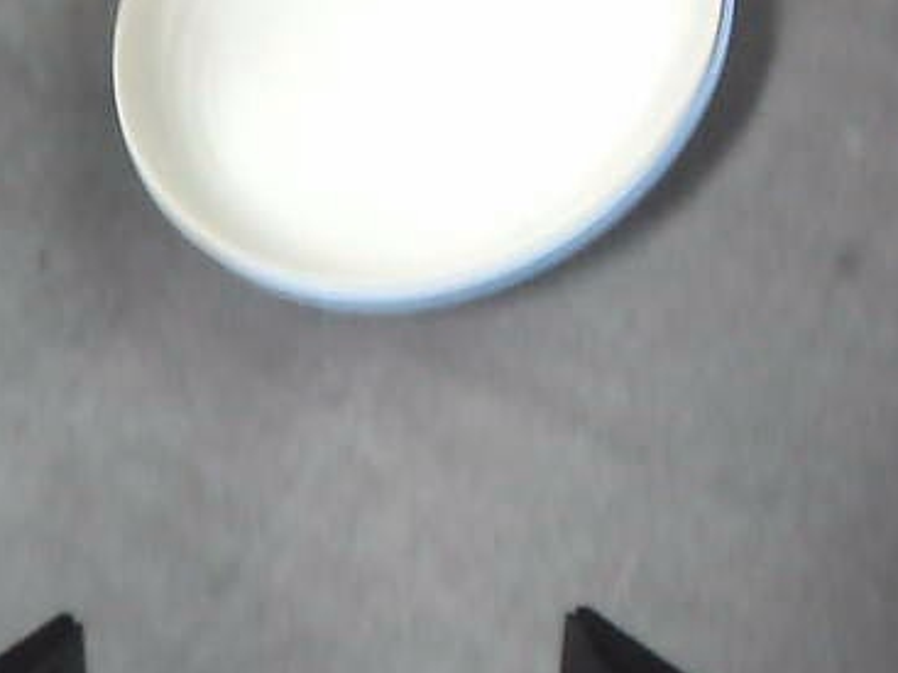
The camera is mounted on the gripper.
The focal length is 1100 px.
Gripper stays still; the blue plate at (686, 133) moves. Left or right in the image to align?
Left.

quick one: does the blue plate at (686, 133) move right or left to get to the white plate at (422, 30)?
Left.

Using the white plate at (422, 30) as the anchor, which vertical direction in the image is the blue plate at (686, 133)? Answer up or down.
Down.

